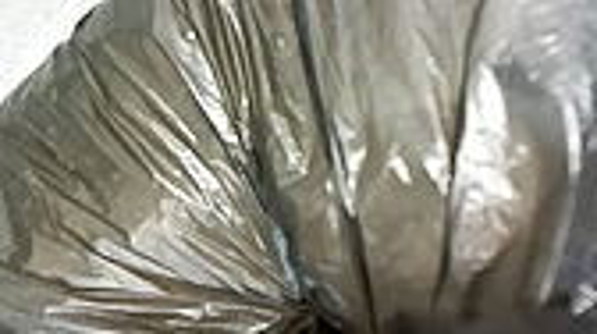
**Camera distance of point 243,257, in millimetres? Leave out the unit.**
133

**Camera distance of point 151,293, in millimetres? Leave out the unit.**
134

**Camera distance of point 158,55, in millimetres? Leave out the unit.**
134

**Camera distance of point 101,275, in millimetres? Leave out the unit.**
134

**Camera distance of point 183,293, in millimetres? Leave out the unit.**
134

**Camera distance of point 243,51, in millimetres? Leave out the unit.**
130

